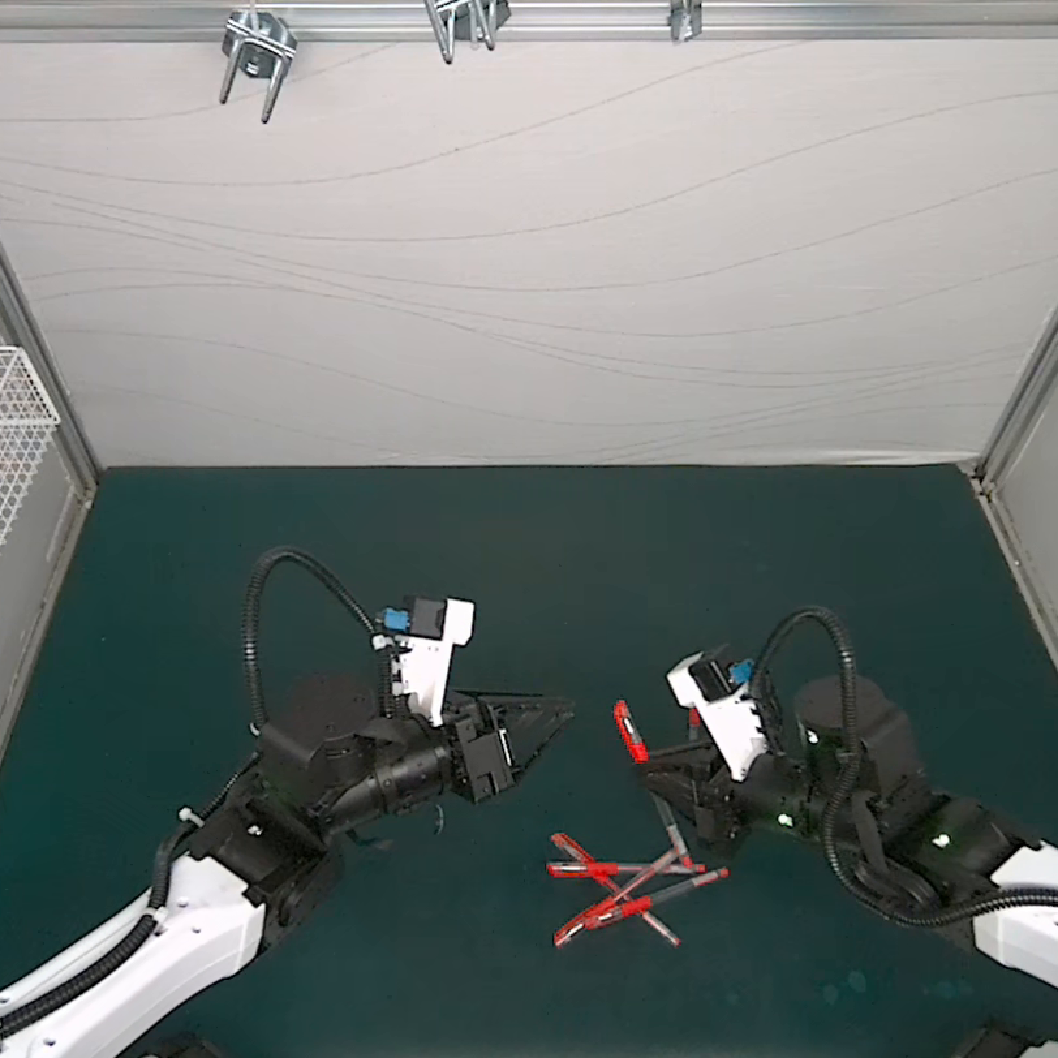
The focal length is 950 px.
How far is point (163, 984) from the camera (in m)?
0.51
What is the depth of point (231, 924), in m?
0.55
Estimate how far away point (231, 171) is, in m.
0.95
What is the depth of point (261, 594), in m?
0.58
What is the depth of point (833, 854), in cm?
62.0
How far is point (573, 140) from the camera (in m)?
0.92
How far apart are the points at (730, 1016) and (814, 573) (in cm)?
54.0
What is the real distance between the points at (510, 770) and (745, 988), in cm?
34.5
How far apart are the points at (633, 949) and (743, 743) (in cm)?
27.0
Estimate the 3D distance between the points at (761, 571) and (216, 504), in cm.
68.7
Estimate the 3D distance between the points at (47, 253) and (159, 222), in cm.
13.0
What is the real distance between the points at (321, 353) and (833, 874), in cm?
80.1
